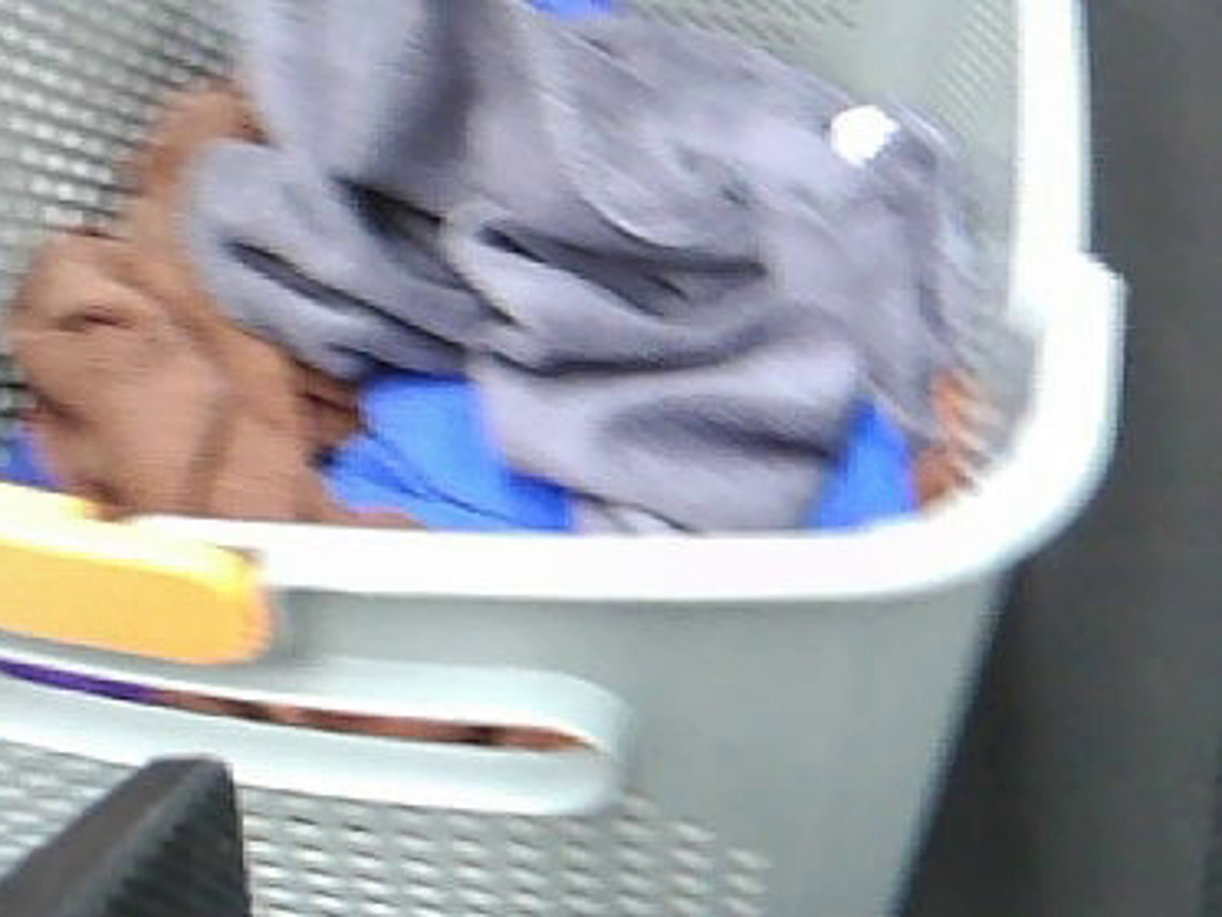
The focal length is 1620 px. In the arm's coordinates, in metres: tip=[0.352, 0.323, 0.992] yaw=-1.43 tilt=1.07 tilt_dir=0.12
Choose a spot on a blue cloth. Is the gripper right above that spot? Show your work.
Blue cloth: at (438, 448)
Where the gripper would land: below the image
Offset right in the image: about -0.059 m
Offset up in the image: about 0.221 m
Image right, in the arm's axes = (cos(yaw), sin(yaw)) = (cos(-1.43), sin(-1.43)) = (0.140, -0.990)
Image up, in the arm's axes = (-sin(yaw), cos(yaw)) = (0.990, 0.140)
Move = offset right * image right + offset up * image up = -0.059 * (0.140, -0.990) + 0.221 * (0.990, 0.140) = (0.211, 0.089) m
Target = tip + move = (0.352, 0.323) + (0.211, 0.089) = (0.563, 0.412) m
Length of the move = sqrt(0.211^2 + 0.089^2) = 0.229 m
Lined up (within 0.02 m)? 0.229 >= 0.02, so no
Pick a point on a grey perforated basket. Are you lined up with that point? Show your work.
Grey perforated basket: at (750, 728)
Where the gripper would land: below the image
Offset right in the image: about 0.013 m
Offset up in the image: about 0.080 m
Image right, in the arm's axes = (cos(yaw), sin(yaw)) = (cos(-1.43), sin(-1.43)) = (0.140, -0.990)
Image up, in the arm's axes = (-sin(yaw), cos(yaw)) = (0.990, 0.140)
Move = offset right * image right + offset up * image up = 0.013 * (0.140, -0.990) + 0.080 * (0.990, 0.140) = (0.081, -0.002) m
Target = tip + move = (0.352, 0.323) + (0.081, -0.002) = (0.433, 0.321) m
Length of the move = sqrt(0.081^2 + (-0.002)^2) = 0.081 m
Lined up (within 0.02 m)? 0.081 >= 0.02, so no
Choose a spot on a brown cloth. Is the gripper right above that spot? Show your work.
Brown cloth: at (126, 350)
Where the gripper would land: below the image
Offset right in the image: about -0.134 m
Offset up in the image: about 0.226 m
Image right, in the arm's axes = (cos(yaw), sin(yaw)) = (cos(-1.43), sin(-1.43)) = (0.140, -0.990)
Image up, in the arm's axes = (-sin(yaw), cos(yaw)) = (0.990, 0.140)
Move = offset right * image right + offset up * image up = -0.134 * (0.140, -0.990) + 0.226 * (0.990, 0.140) = (0.205, 0.164) m
Target = tip + move = (0.352, 0.323) + (0.205, 0.164) = (0.557, 0.487) m
Length of the move = sqrt(0.205^2 + 0.164^2) = 0.263 m
Lined up (within 0.02 m)? 0.263 >= 0.02, so no
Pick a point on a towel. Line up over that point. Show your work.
Towel: at (602, 238)
Where the gripper would land: below the image
Offset right in the image: about -0.016 m
Offset up in the image: about 0.230 m
Image right, in the arm's axes = (cos(yaw), sin(yaw)) = (cos(-1.43), sin(-1.43)) = (0.140, -0.990)
Image up, in the arm's axes = (-sin(yaw), cos(yaw)) = (0.990, 0.140)
Move = offset right * image right + offset up * image up = -0.016 * (0.140, -0.990) + 0.230 * (0.990, 0.140) = (0.225, 0.048) m
Target = tip + move = (0.352, 0.323) + (0.225, 0.048) = (0.577, 0.371) m
Length of the move = sqrt(0.225^2 + 0.048^2) = 0.230 m
Lined up before the move (within 0.02 m)? 0.230 >= 0.02, so no
